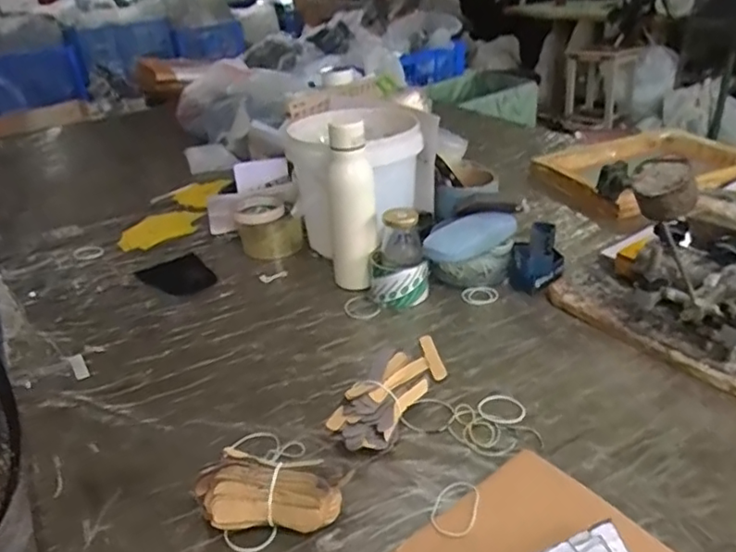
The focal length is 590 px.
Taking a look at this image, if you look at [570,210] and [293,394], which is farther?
[570,210]

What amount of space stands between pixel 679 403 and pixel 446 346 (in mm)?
261

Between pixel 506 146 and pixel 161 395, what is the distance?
97.9 centimetres

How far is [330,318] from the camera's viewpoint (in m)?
0.803

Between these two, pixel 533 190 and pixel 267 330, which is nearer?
pixel 267 330

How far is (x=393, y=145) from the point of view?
856 millimetres

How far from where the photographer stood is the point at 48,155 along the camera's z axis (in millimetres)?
1589

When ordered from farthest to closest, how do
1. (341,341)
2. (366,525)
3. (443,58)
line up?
1. (443,58)
2. (341,341)
3. (366,525)

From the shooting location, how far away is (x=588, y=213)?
104.0 cm

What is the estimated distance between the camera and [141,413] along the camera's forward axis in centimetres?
65.3

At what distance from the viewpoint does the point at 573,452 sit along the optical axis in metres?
0.572

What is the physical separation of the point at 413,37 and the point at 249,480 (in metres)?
2.112

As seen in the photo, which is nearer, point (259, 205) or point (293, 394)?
point (293, 394)

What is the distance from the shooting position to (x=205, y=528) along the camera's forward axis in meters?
0.509

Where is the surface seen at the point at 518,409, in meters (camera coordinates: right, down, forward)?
(0.160, 0.142, 0.628)

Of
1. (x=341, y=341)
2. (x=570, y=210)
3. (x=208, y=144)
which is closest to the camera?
(x=341, y=341)

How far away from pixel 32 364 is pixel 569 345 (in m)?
0.663

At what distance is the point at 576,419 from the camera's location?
608 millimetres

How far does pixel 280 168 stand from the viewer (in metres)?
1.091

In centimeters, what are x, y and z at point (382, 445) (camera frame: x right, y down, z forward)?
(1.4, 16.3, 57.2)

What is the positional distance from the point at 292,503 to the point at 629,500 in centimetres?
29.5

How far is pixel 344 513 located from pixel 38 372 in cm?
43.5

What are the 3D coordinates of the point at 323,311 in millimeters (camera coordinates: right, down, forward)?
(-61, 49, 816)
